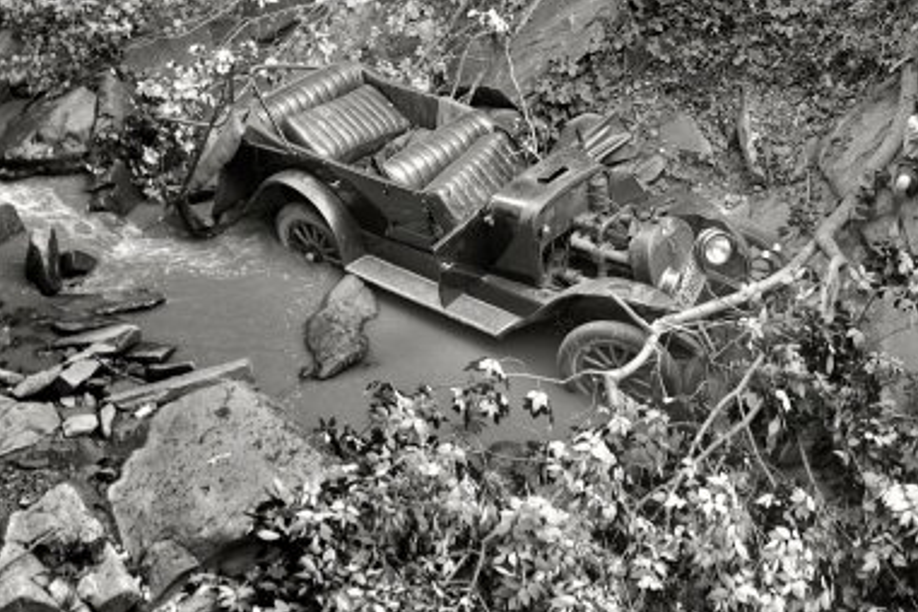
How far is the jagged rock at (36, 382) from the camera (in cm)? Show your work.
Endpoints: (11, 392), (62, 371)
Actual size ≈ 35.2 cm
Apparent size = sqrt((62 - 11)^2 + (392 - 371)^2) = 55 px
Focal length ≈ 1230 px
Distance from the camera = focal length * actual size / apparent size = 1230 * 35.2 / 55 = 787.2 cm
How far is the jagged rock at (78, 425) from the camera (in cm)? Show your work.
Endpoints: (61, 426), (99, 422)
Actual size ≈ 23.2 cm
Apparent size = sqrt((99 - 61)^2 + (426 - 422)^2) = 38 px
Distance from the camera = focal length * actual size / apparent size = 1230 * 23.2 / 38 = 750.9 cm
